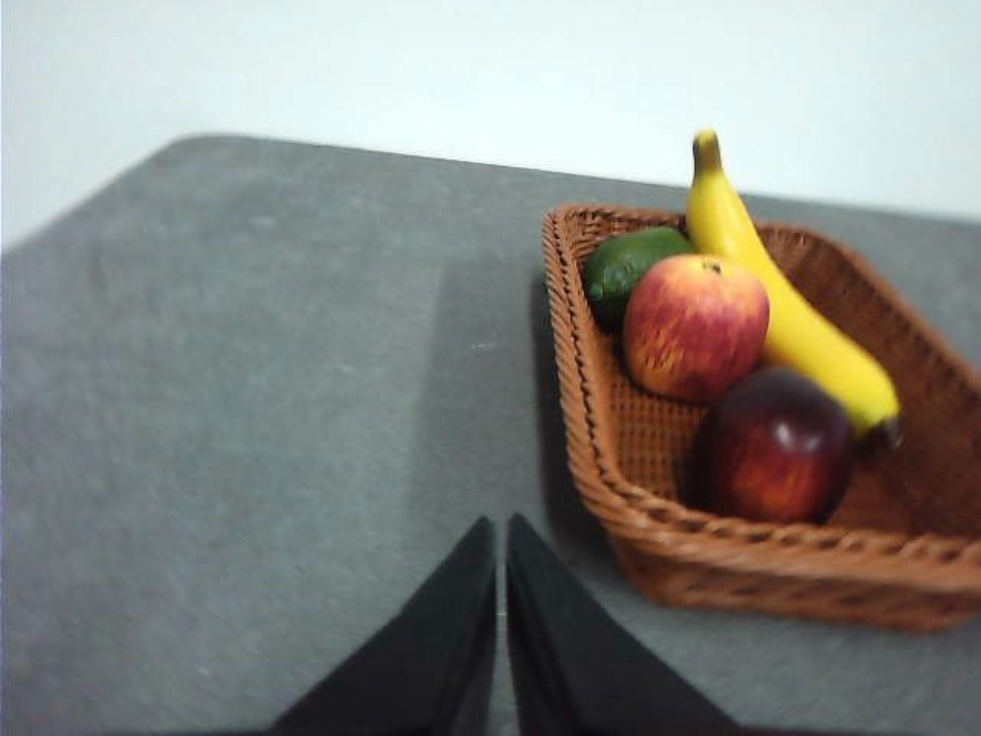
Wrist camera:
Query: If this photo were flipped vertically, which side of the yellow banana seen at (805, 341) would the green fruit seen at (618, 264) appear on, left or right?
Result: left
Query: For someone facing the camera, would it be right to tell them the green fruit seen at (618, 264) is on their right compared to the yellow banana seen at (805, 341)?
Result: yes
